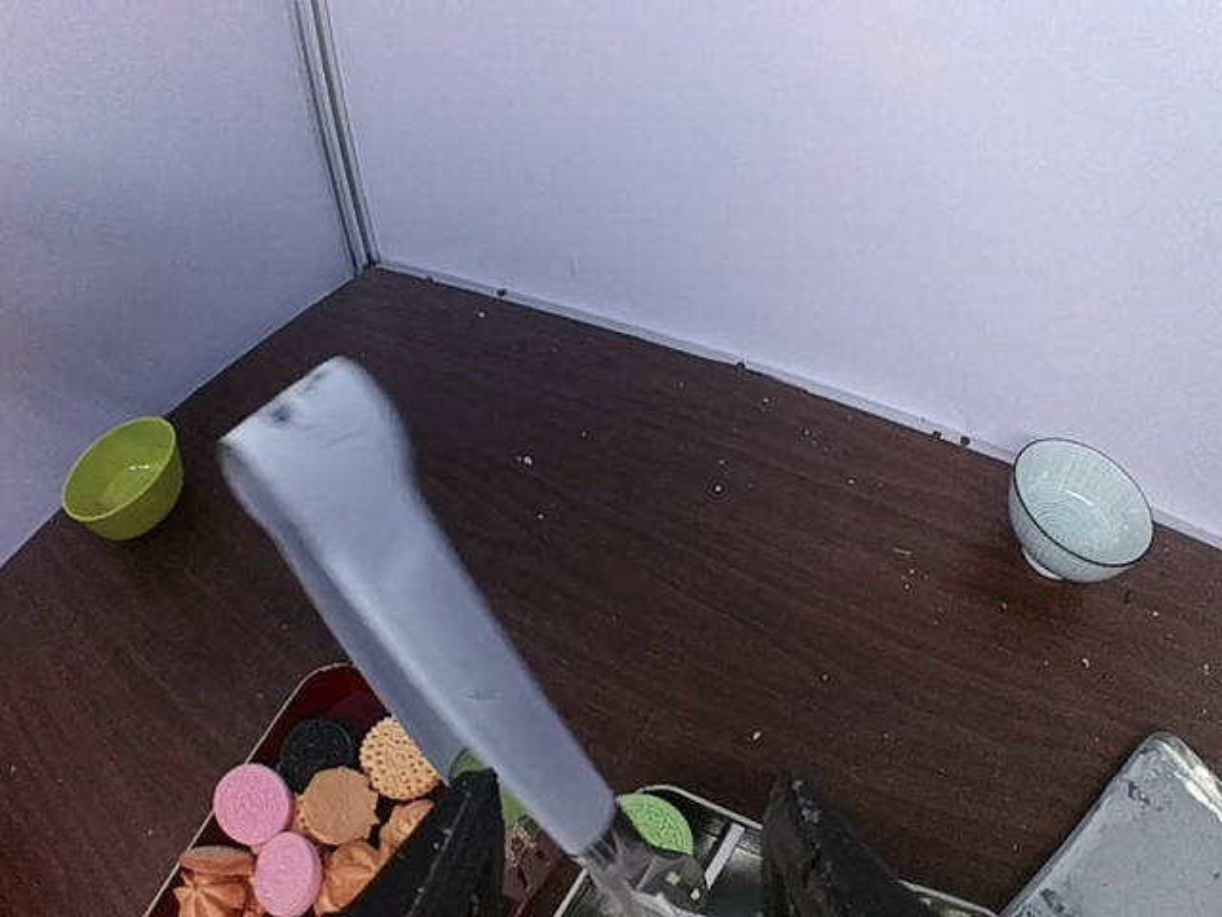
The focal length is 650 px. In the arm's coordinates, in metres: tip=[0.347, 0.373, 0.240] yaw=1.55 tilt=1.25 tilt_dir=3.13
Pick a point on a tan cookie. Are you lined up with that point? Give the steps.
Tan cookie: at (396, 765)
Spot straight below the gripper: below the picture
Gap right in the picture ≈ -0.125 m
Gap up in the picture ≈ 0.077 m
Picture right, in the arm's axes = (cos(yaw), sin(yaw)) = (cos(1.55), sin(1.55)) = (0.021, 1.000)
Picture up, in the arm's axes = (-sin(yaw), cos(yaw)) = (-1.000, 0.021)
Move = gap right × picture right + gap up × picture up = -0.125 × (0.021, 1.000) + 0.077 × (-1.000, 0.021) = (-0.080, -0.123) m
New position = tip + move = (0.347, 0.373) + (-0.080, -0.123) = (0.267, 0.250) m
Distance to move = √((-0.080)² + (-0.123)²) = 0.147 m
Lined up (within 0.02 m)? 0.147 ≥ 0.02, so no
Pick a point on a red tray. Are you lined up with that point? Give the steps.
Red tray: at (333, 692)
Spot straight below the gripper: below the picture
Gap right in the picture ≈ -0.173 m
Gap up in the picture ≈ 0.118 m
Picture right, in the arm's axes = (cos(yaw), sin(yaw)) = (cos(1.55), sin(1.55)) = (0.021, 1.000)
Picture up, in the arm's axes = (-sin(yaw), cos(yaw)) = (-1.000, 0.021)
Move = gap right × picture right + gap up × picture up = -0.173 × (0.021, 1.000) + 0.118 × (-1.000, 0.021) = (-0.122, -0.171) m
New position = tip + move = (0.347, 0.373) + (-0.122, -0.171) = (0.225, 0.202) m
Distance to move = √((-0.122)² + (-0.171)²) = 0.210 m
Lined up (within 0.02 m)? 0.210 ≥ 0.02, so no
